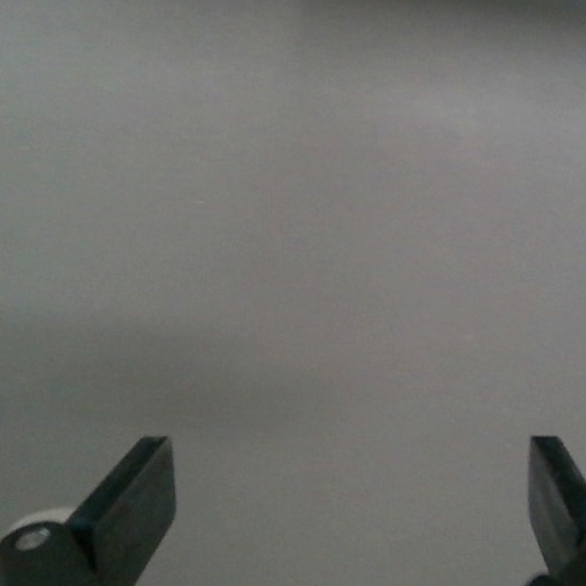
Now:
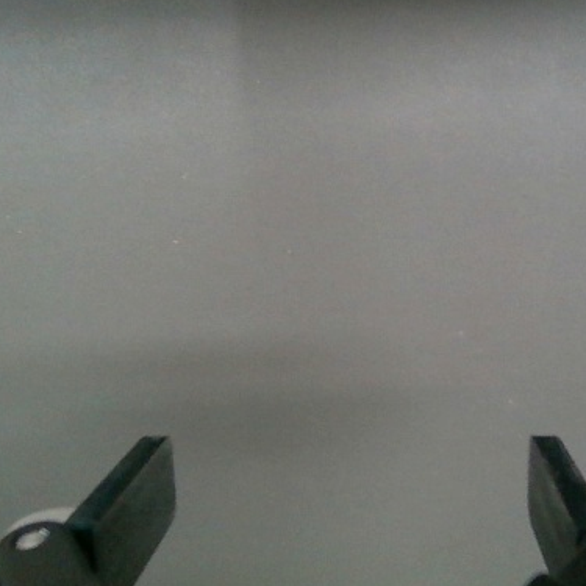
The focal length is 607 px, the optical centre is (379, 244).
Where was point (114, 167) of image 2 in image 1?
[148, 115]
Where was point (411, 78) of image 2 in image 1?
[464, 79]
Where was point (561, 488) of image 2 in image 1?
on the gripper
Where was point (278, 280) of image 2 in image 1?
[298, 257]
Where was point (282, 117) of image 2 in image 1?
[329, 95]
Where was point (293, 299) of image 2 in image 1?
[309, 278]
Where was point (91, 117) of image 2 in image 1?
[132, 60]
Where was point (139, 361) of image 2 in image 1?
[139, 318]
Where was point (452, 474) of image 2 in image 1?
[436, 474]
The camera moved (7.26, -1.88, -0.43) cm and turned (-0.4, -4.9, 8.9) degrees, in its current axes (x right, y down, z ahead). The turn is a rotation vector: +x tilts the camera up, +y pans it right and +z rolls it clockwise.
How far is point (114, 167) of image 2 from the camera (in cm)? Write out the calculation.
In image 1: (148, 115)
Lens distortion: small
With the camera's turn undone = (148, 115) rotated by (0.4, 4.9, -8.9) degrees = (188, 147)
Parallax in x = 188 - 114 = 74 px
Pixels from centre = 188 - 379 = -191 px
Depth = (focal length · move right - pixels from centre · move ahead) / parallax = (607 · 7.26 - (-191) · (-0.43)) / 74 = (4406.82 - 82.13) / 74 = 4324.69 / 74 = 58.4 cm
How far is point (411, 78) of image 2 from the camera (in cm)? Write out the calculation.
In image 1: (464, 79)
Lens distortion: small
With the camera's turn undone = (464, 79) rotated by (0.4, 4.9, -8.9) degrees = (490, 57)
Parallax in x = 490 - 411 = 79 px
Pixels from centre = 490 - 379 = 111 px
Depth = (focal length · move right - pixels from centre · move ahead) / parallax = (607 · 7.26 - 111 · (-0.43)) / 79 = (4406.82 - (-47.73)) / 79 = 4454.55 / 79 = 56.4 cm
